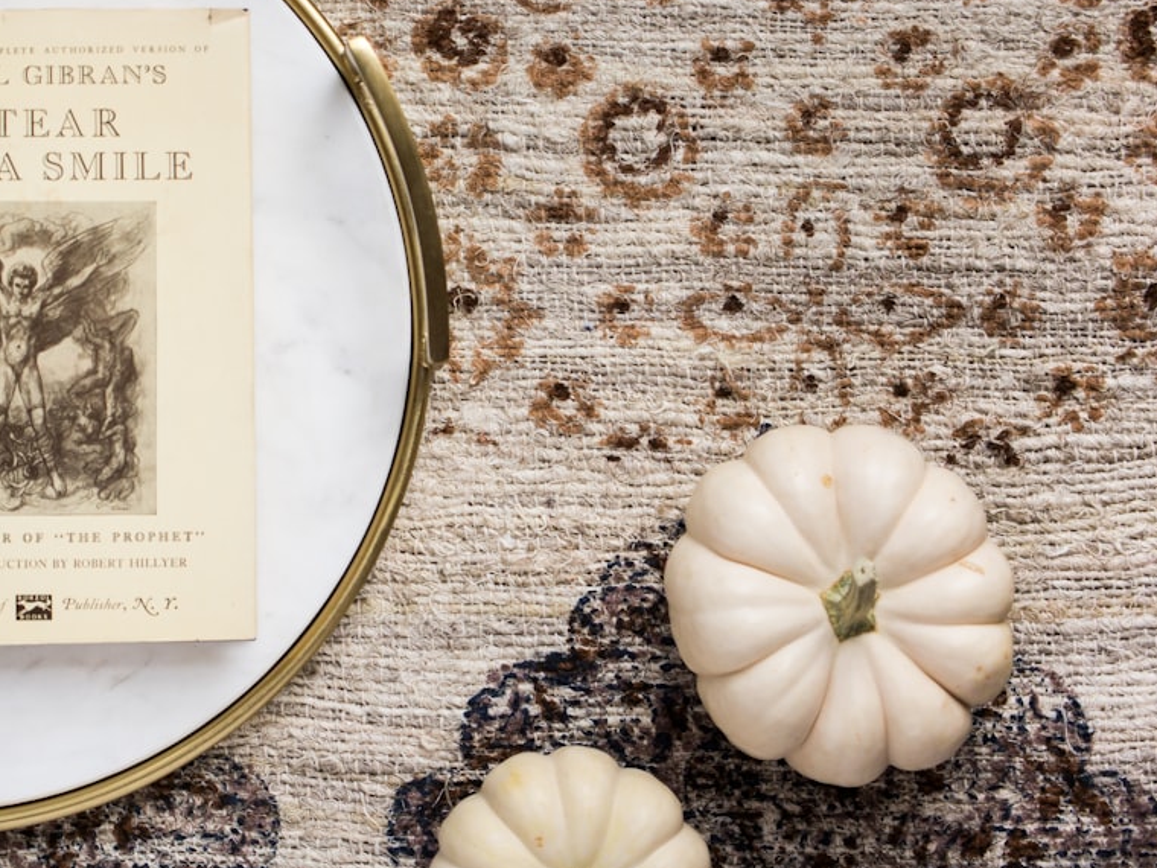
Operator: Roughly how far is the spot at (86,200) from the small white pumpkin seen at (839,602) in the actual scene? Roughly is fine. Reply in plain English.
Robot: Somewhere around 28cm.
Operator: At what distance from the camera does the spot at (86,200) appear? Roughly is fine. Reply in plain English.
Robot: Its depth is about 56cm.
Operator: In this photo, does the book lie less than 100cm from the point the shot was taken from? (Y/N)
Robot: Y
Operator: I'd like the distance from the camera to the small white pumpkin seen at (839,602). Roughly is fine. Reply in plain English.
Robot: The small white pumpkin seen at (839,602) sits about 53cm away.
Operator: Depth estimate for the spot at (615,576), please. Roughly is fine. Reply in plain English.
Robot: Its depth is about 59cm.
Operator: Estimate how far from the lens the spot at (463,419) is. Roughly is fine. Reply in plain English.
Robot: The spot at (463,419) sits about 58cm away.
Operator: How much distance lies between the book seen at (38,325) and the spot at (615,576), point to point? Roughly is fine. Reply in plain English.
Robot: About 22cm, straight-line.
